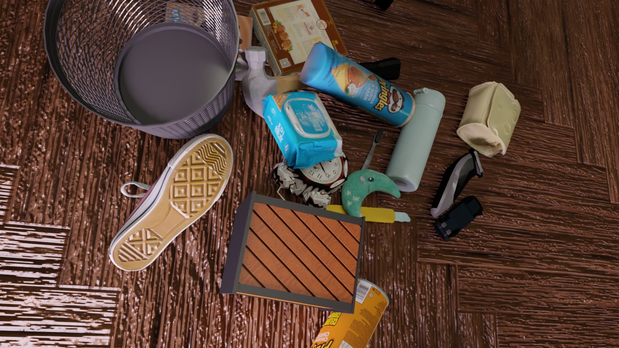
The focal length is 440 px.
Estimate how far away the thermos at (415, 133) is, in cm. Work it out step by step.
Edges: (432, 89), (398, 189)
Real size across the view ≈ 20.1 cm
Size in the image = √((432 − 398)² + (189 − 89)²) = 106 px
Distance = focal length × real size / size in the image = 440 × 20.1 / 106 = 83.4 cm
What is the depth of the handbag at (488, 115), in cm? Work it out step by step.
Edges: (501, 83), (478, 152)
Real size across the view ≈ 14.9 cm
Size in the image = √((501 − 478)² + (152 − 83)²) = 73 px
Distance = focal length × real size / size in the image = 440 × 14.9 / 73 = 89.8 cm
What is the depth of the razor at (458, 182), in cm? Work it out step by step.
Edges: (430, 211), (480, 163)
Real size across the view ≈ 13.4 cm
Size in the image = √((480 − 430)² + (211 − 163)²) = 69 px
Distance = focal length × real size / size in the image = 440 × 13.4 / 69 = 85.4 cm
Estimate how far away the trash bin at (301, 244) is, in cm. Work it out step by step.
Edges: (229, 240), (360, 261)
Real size across the view ≈ 20.2 cm
Size in the image = √((360 − 229)² + (261 − 240)²) = 133 px
Distance = focal length × real size / size in the image = 440 × 20.2 / 133 = 66.8 cm
